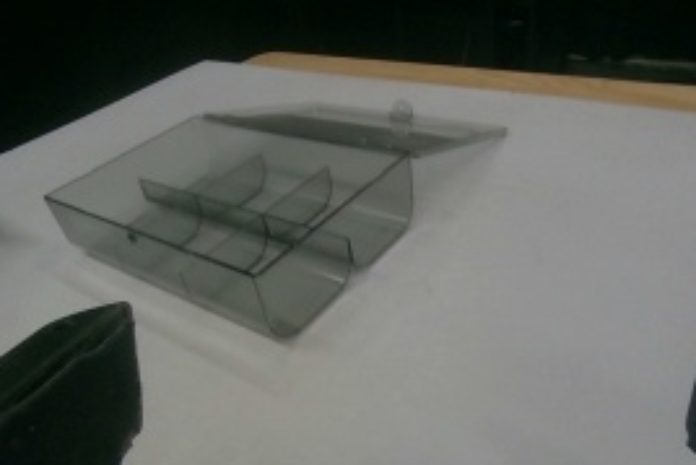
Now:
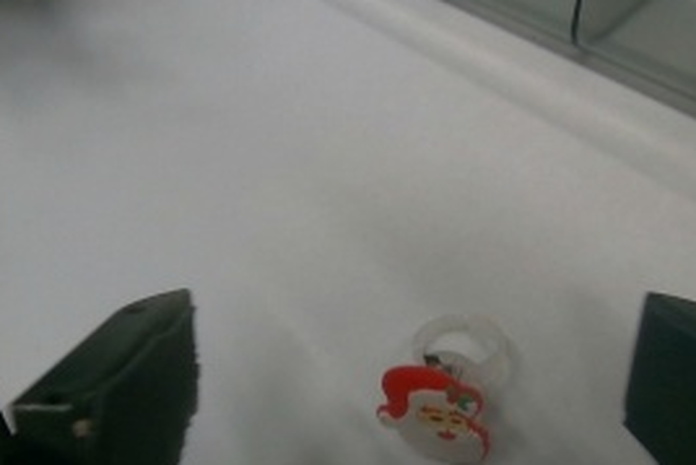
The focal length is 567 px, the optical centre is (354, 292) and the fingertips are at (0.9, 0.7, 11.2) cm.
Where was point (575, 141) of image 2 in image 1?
[189, 354]
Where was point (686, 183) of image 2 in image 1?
[240, 368]
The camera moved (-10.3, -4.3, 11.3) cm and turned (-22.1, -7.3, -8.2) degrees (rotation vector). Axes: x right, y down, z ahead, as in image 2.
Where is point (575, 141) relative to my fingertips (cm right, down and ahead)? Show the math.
Match in image 1: (189, 354)
Lens distortion: small
Without the rotation = (189, 354) rotated by (22.1, 7.3, 8.2) degrees = (269, 113)
Parallax in x = 269 - 575 = -306 px
Pixels from centre = 269 - 354 = -85 px
Depth = (focal length × move right - pixels from centre × move ahead) / parallax = (567 × (-10.3) - (-85) × 11.3) / (-306) = (-5840.1 - (-960.5)) / (-306) = -4879.6 / (-306) = 15.9 cm
Right of the camera = (x - centre x) × depth / focal length = (575 - 354) × 15.9 / 567 = 6.2 cm
Down from the camera = (y - centre y) × depth / focal length = (141 - 292) × 15.9 / 567 = -4.2 cm
Offset = (right, down, depth) - fingertips = (6.2, -4.2, 15.9) - (0.9, 0.7, 11.2) = (5.3, -4.9, 4.7) cm
Is that point where the fingertips would close? no
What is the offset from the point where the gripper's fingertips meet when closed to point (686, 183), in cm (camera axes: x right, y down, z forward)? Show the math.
Match in image 1: (240, 368)
Lens distortion: small
Without the rotation = (240, 368) rotated by (22.1, 7.3, 8.2) degrees = (318, 135)
Parallax in x = 318 - 686 = -368 px
Pixels from centre = 318 - 354 = -36 px
Depth = (focal length × move right - pixels from centre × move ahead) / parallax = (567 × (-10.3) - (-36) × 11.3) / (-368) = (-5840.1 - (-406.8)) / (-368) = -5433.3 / (-368) = 14.8 cm
Right of the camera = (x - centre x) × depth / focal length = (686 - 354) × 14.8 / 567 = 8.7 cm
Down from the camera = (y - centre y) × depth / focal length = (183 - 292) × 14.8 / 567 = -2.8 cm
Offset = (right, down, depth) - fingertips = (8.7, -2.8, 14.8) - (0.9, 0.7, 11.2) = (7.8, -3.5, 3.6) cm
Is that point where the fingertips would close? no
